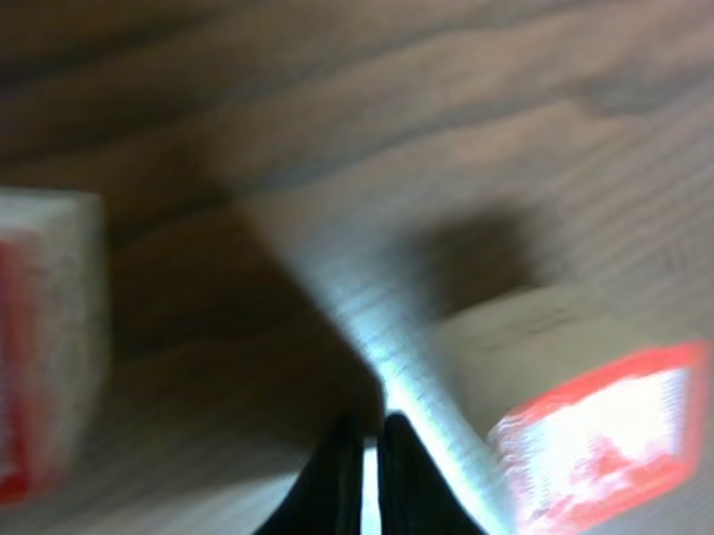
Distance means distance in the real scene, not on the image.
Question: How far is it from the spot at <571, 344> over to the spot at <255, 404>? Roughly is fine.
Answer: approx. 6 centimetres

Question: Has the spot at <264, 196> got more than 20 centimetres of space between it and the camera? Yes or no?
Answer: no

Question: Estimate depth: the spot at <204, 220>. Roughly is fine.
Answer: approx. 8 centimetres

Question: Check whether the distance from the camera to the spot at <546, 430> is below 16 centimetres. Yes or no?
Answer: yes

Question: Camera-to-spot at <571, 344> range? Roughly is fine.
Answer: approx. 9 centimetres

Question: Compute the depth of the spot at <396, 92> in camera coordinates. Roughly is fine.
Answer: approx. 8 centimetres

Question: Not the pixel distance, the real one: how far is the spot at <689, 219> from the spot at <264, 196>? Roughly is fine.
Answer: approx. 9 centimetres

